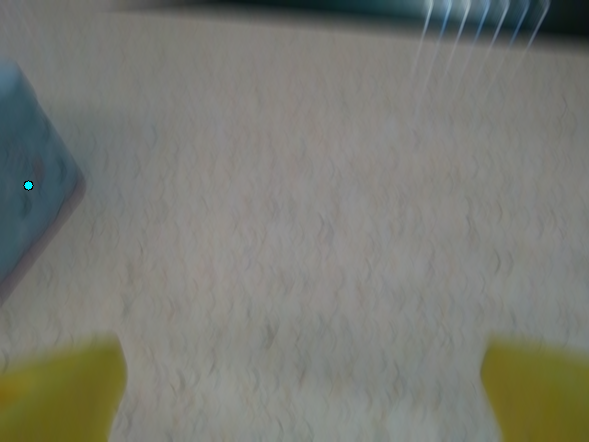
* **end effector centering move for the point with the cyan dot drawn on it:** left: 0.141 m, up: 0.008 m
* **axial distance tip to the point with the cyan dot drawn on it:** 0.107 m
